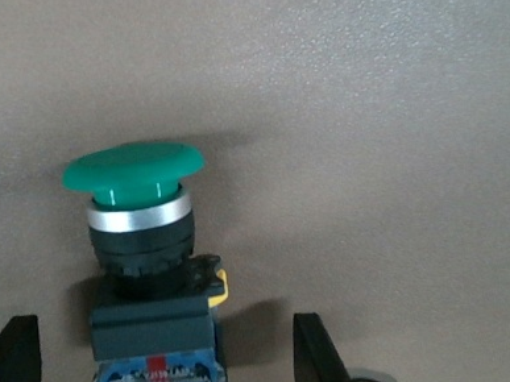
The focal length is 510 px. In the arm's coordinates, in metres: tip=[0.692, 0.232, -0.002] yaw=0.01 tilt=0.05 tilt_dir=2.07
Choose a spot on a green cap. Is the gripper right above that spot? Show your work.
Green cap: pixel (132, 166)
Where the gripper would land: (166, 329)
Gap right in the image ~ -0.005 m
Gap up in the image ~ 0.057 m
Image right, in the arm's axes = (cos(yaw), sin(yaw)) = (cos(0.01), sin(0.01)) = (1.000, 0.010)
Image up, in the arm's axes = (-sin(yaw), cos(yaw)) = (-0.010, 1.000)
Move = gap right * image right + gap up * image up = -0.005 * (1.000, 0.010) + 0.057 * (-0.010, 1.000) = (-0.006, 0.057) m
Target = tip + move = (0.692, 0.232) + (-0.006, 0.057) = (0.686, 0.289) m
Length of the move = sqrt((-0.006)**2 + 0.057**2) = 0.057 m
Lined up (within 0.02 m)? 0.057 >= 0.02, so no
